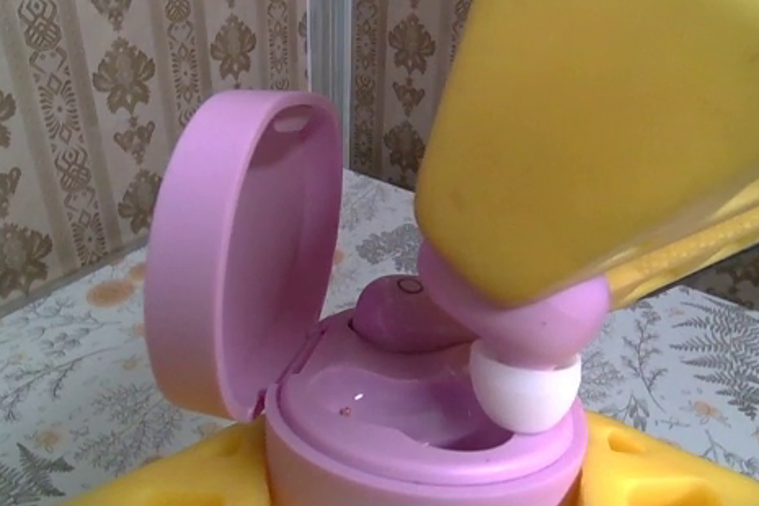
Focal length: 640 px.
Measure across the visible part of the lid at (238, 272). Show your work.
Physical size ≈ 3.6 cm
Edges: (218, 414), (264, 91)
Apparent size = √((264 - 218)² + (414 - 91)²) = 326 px
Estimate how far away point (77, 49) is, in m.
0.563
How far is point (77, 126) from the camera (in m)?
0.587
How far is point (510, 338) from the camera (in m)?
0.064
